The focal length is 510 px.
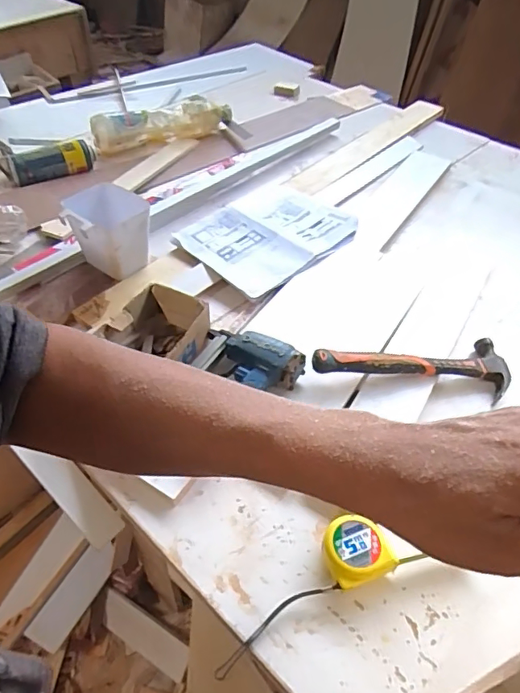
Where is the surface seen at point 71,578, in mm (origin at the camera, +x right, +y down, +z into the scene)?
(-458, 562, 1221)

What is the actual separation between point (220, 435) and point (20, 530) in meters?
1.268

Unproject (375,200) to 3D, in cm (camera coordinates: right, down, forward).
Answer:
(23.2, -29.5, 105.3)

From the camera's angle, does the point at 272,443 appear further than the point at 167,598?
No

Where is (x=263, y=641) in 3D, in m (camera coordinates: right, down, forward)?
(0.003, 0.286, 0.497)

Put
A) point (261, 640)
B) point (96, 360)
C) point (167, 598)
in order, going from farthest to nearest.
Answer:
point (167, 598) > point (261, 640) > point (96, 360)

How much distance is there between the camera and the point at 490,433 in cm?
21.0

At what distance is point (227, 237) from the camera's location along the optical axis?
0.904 metres

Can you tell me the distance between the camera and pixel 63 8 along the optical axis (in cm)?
191.1

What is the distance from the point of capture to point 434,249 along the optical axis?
0.934 m

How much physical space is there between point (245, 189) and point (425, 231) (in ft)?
1.243

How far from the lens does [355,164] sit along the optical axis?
3.712 ft

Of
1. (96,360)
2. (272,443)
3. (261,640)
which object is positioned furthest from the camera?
(261,640)

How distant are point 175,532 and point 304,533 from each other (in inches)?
5.64

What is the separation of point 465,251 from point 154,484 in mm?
682

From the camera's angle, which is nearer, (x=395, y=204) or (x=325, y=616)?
(x=325, y=616)

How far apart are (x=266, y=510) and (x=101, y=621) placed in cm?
86.7

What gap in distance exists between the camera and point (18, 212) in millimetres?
872

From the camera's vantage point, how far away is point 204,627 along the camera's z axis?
3.452ft

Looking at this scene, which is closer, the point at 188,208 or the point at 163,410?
the point at 163,410

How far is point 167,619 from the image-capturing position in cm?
118.0

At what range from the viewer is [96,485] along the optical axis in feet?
1.991

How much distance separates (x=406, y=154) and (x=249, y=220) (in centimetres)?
48.0
